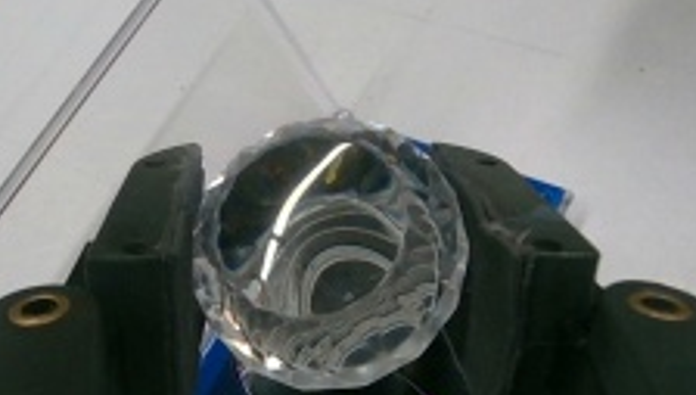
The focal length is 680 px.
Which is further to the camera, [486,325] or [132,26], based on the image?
[132,26]

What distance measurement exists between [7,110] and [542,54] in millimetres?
230

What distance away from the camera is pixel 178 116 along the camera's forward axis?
0.274m

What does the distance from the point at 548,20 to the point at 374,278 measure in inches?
8.64

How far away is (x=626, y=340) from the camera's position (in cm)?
7.3

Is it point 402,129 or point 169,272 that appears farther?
point 402,129

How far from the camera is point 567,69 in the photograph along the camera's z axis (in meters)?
0.270

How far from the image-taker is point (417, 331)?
9.2cm

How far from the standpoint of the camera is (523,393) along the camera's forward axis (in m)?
0.085

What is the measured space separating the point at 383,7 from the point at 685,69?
0.118m

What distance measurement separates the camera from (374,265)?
94mm

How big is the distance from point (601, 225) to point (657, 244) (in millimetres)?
18

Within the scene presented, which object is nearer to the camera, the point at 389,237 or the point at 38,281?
the point at 389,237

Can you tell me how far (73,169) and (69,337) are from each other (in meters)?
0.226

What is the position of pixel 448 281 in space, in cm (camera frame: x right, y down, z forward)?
(1.3, 1.2, 9.3)

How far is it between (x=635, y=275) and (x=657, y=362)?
0.555 ft

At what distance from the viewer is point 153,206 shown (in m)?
0.087

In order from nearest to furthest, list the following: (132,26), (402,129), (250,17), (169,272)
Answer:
1. (169,272)
2. (132,26)
3. (250,17)
4. (402,129)

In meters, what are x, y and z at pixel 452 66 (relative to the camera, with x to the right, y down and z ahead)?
(0.040, -0.051, 0.277)

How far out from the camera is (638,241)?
0.232 metres

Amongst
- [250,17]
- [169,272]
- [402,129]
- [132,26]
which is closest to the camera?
[169,272]

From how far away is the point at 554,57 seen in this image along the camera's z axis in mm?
274

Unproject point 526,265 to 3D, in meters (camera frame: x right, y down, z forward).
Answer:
(0.020, 0.008, 0.079)
